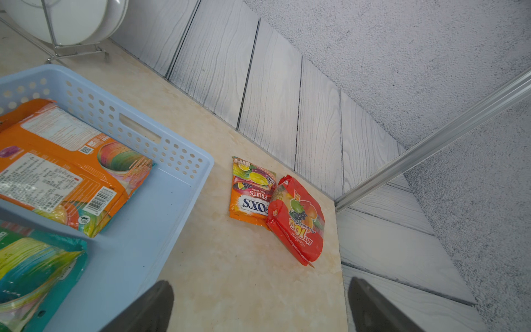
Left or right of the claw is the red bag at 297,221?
right
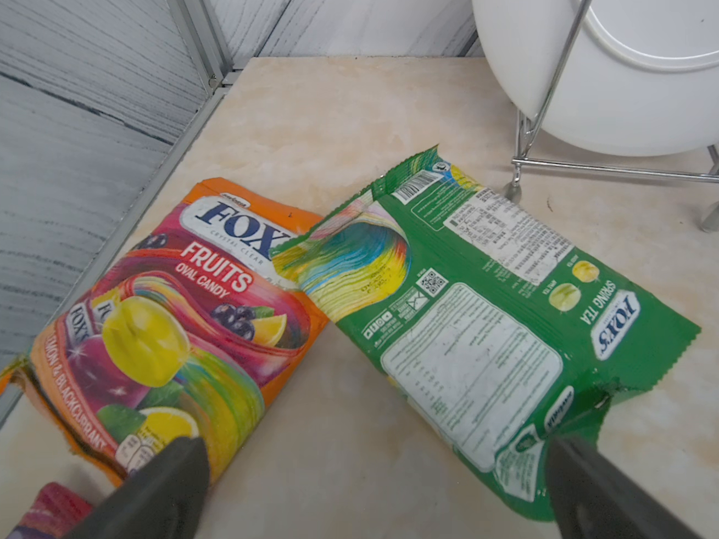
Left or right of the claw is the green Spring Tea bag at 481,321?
right
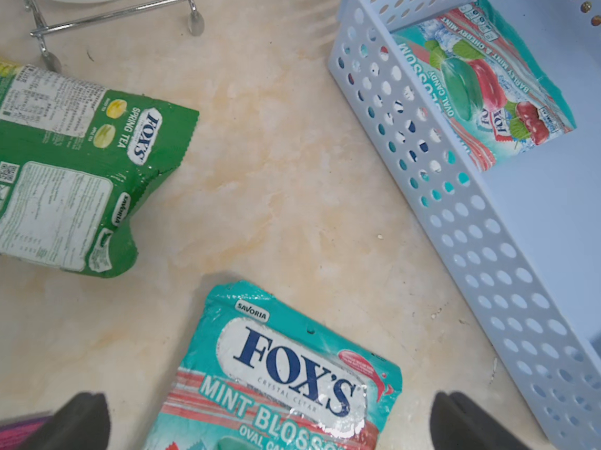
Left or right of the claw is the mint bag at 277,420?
right
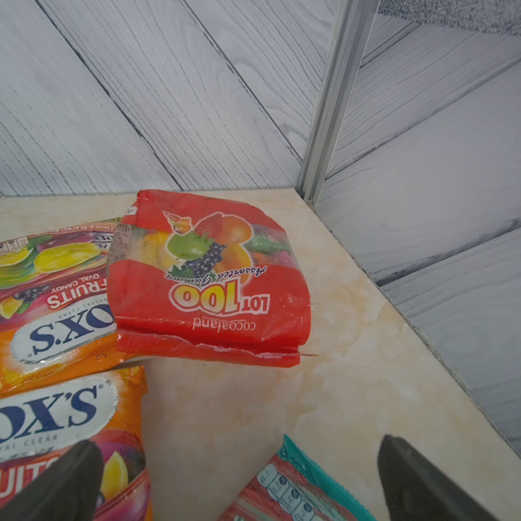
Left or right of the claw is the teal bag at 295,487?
right
